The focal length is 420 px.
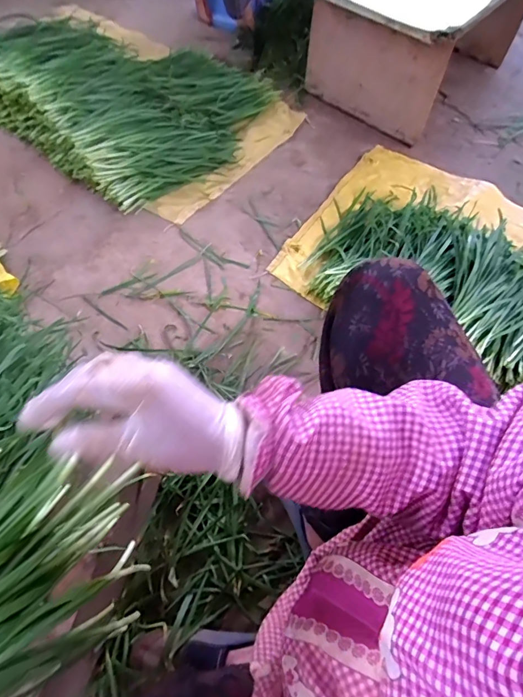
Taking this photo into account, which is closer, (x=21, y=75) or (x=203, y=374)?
(x=203, y=374)

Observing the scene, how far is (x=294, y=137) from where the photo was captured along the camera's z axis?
1.15 metres

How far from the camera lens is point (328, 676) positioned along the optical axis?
297 mm

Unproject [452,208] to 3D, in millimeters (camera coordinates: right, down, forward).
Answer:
(452, -332, 1025)

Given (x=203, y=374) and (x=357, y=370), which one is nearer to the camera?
(x=357, y=370)

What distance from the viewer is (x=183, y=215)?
0.98 meters

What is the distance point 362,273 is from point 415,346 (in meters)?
0.10

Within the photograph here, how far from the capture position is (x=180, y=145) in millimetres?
999

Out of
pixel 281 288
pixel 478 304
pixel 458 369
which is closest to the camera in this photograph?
pixel 458 369

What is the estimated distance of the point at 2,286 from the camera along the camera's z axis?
2.750 ft

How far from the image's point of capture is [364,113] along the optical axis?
1193 millimetres

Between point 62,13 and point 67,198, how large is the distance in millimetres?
723

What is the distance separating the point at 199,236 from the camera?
96.5cm

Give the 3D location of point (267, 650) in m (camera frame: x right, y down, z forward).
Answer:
(0.005, 0.292, 0.397)

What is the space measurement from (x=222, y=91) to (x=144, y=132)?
0.28 m

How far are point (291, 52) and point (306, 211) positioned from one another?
599 mm

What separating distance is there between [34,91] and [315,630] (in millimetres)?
1188

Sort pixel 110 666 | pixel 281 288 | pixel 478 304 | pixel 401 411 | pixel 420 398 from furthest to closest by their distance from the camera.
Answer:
pixel 281 288
pixel 478 304
pixel 110 666
pixel 420 398
pixel 401 411

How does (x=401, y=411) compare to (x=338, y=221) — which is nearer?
(x=401, y=411)

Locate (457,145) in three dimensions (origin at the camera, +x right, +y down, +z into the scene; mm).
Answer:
(565, -586, 1249)

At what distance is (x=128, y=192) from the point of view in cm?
95.9

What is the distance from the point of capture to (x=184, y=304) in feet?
2.89

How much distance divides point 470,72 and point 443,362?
1.43 meters
